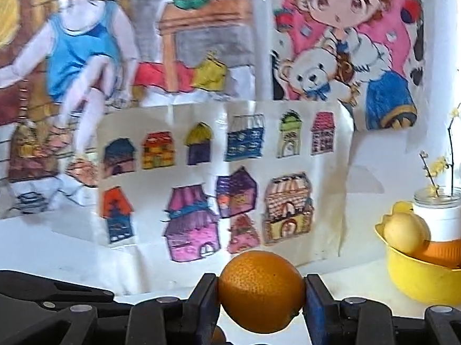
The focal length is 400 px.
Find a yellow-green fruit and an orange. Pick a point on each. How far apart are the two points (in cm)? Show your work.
Yellow-green fruit: at (404, 231), depth ≈ 49.8 cm
Orange: at (261, 288), depth ≈ 12.9 cm
Gap across the image ≈ 19.2 cm
Depth gap = 49.8 - 12.9 = 36.9 cm
Total distance = sqrt(gap across the image^2 + depth gap^2) = sqrt(19.2^2 + 36.9^2) = 41.6 cm
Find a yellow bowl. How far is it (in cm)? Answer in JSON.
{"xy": [431, 284], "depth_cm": 49.0}
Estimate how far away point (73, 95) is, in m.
0.42
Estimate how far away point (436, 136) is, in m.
0.62
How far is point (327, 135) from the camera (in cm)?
55.0
